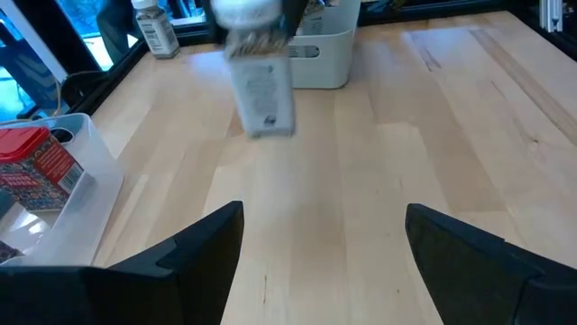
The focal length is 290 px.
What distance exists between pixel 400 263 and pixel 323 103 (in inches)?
9.26

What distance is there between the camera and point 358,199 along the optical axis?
0.280 meters

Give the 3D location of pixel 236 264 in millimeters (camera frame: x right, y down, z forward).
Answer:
(-18, 33, 97)

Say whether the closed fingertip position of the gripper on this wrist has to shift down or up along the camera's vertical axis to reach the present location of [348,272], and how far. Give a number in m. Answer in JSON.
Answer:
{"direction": "down", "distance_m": 0.066}

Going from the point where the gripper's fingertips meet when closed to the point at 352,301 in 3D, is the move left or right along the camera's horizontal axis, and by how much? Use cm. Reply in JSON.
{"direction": "right", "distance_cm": 3.5}

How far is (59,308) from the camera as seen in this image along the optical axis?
0.036m

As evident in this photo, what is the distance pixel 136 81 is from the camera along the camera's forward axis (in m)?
0.521

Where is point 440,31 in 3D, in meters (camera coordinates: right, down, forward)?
(0.258, -0.233, 0.501)

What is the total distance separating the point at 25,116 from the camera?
233.9cm

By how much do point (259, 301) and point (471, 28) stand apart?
546mm

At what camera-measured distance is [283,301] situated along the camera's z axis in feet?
0.732

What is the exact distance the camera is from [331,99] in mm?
399

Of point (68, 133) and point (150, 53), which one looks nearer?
point (68, 133)

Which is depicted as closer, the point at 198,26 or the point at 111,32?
the point at 198,26

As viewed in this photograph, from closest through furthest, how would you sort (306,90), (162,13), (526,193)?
1. (526,193)
2. (306,90)
3. (162,13)

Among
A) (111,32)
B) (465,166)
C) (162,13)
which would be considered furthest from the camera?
(111,32)

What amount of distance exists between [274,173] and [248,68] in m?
0.153

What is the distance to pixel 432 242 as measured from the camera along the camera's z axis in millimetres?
87

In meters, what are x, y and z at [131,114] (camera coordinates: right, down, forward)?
(-0.246, -0.079, 0.446)

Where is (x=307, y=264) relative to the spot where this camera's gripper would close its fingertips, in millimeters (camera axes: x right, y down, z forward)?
(4, 63, 132)

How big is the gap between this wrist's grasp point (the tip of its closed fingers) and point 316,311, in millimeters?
138

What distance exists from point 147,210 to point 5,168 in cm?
13.0

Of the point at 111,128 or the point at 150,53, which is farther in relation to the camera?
the point at 150,53

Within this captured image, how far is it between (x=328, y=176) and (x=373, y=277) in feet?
0.366

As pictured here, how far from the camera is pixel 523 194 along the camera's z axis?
0.260 metres

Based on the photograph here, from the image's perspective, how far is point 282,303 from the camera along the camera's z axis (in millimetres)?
222

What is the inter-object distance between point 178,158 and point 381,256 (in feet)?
0.843
